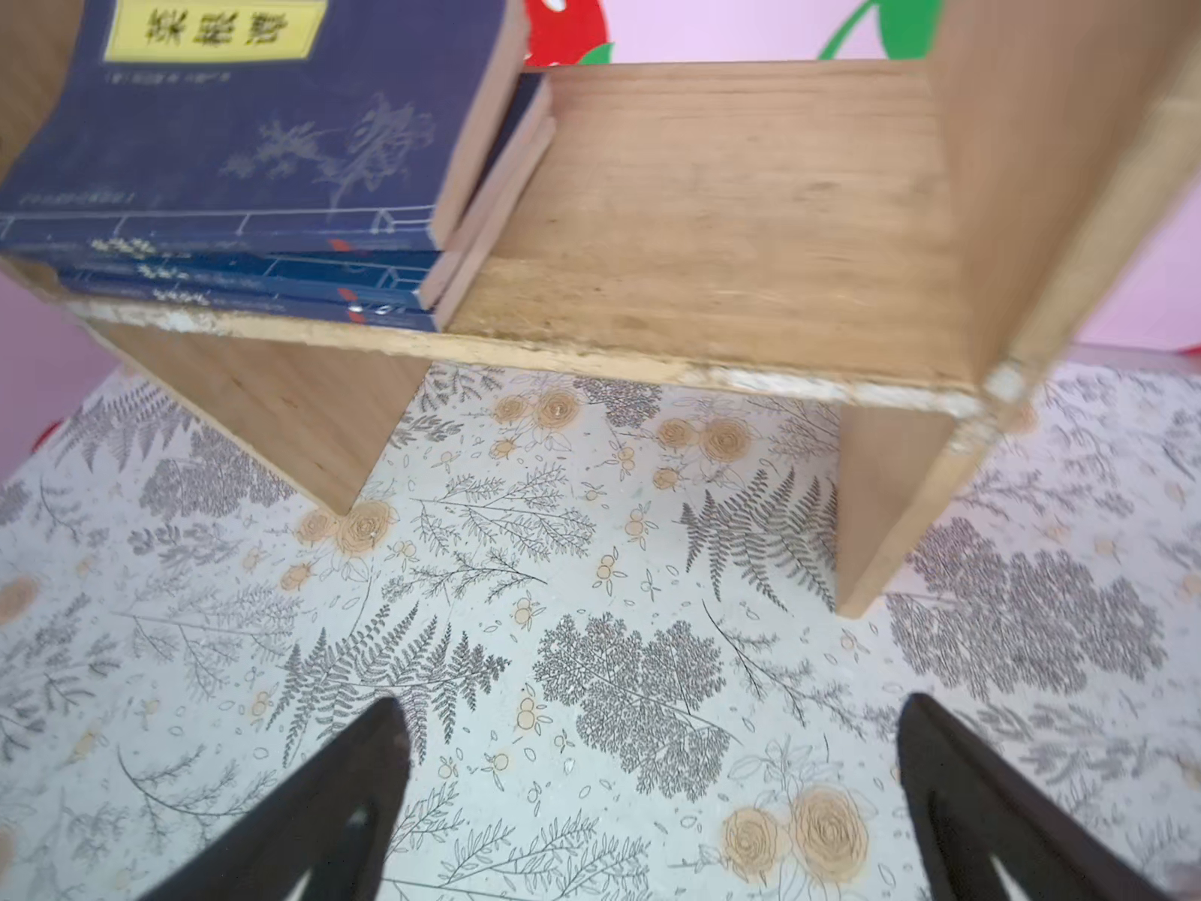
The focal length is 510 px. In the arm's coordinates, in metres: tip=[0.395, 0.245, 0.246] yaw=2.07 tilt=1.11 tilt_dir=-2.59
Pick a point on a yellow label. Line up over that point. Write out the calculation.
Yellow label: pixel (183, 32)
Spot straight below the gripper: (699, 809)
Offset right in the image ≈ -0.194 m
Offset up in the image ≈ 0.235 m
Image right, in the arm's axes = (cos(yaw), sin(yaw)) = (cos(2.07), sin(2.07)) = (-0.479, 0.878)
Image up, in the arm's axes = (-sin(yaw), cos(yaw)) = (-0.878, -0.479)
Move = offset right * image right + offset up * image up = -0.194 * (-0.479, 0.878) + 0.235 * (-0.878, -0.479) = (-0.113, -0.283) m
Target = tip + move = (0.395, 0.245) + (-0.113, -0.283) = (0.282, -0.038) m
Distance to move = sqrt((-0.113)^2 + (-0.283)^2) = 0.305 m
Already lined up (within 0.02 m)? 0.305 >= 0.02, so no
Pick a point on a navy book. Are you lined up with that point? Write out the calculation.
Navy book: pixel (258, 126)
Spot straight below the gripper: (699, 809)
Offset right in the image ≈ -0.149 m
Offset up in the image ≈ 0.185 m
Image right, in the arm's axes = (cos(yaw), sin(yaw)) = (cos(2.07), sin(2.07)) = (-0.479, 0.878)
Image up, in the arm's axes = (-sin(yaw), cos(yaw)) = (-0.878, -0.479)
Move = offset right * image right + offset up * image up = -0.149 * (-0.479, 0.878) + 0.185 * (-0.878, -0.479) = (-0.091, -0.219) m
Target = tip + move = (0.395, 0.245) + (-0.091, -0.219) = (0.304, 0.026) m
Distance to move = sqrt((-0.091)^2 + (-0.219)^2) = 0.237 m
Lined up (within 0.02 m)? 0.237 >= 0.02, so no
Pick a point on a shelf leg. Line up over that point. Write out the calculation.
Shelf leg: pixel (308, 405)
Spot straight below the gripper: (699, 809)
Offset right in the image ≈ -0.266 m
Offset up in the image ≈ 0.217 m
Image right, in the arm's axes = (cos(yaw), sin(yaw)) = (cos(2.07), sin(2.07)) = (-0.479, 0.878)
Image up, in the arm's axes = (-sin(yaw), cos(yaw)) = (-0.878, -0.479)
Move = offset right * image right + offset up * image up = -0.266 * (-0.479, 0.878) + 0.217 * (-0.878, -0.479) = (-0.063, -0.337) m
Target = tip + move = (0.395, 0.245) + (-0.063, -0.337) = (0.332, -0.092) m
Distance to move = sqrt((-0.063)^2 + (-0.337)^2) = 0.343 m
Already lined up (within 0.02 m)? 0.343 >= 0.02, so no
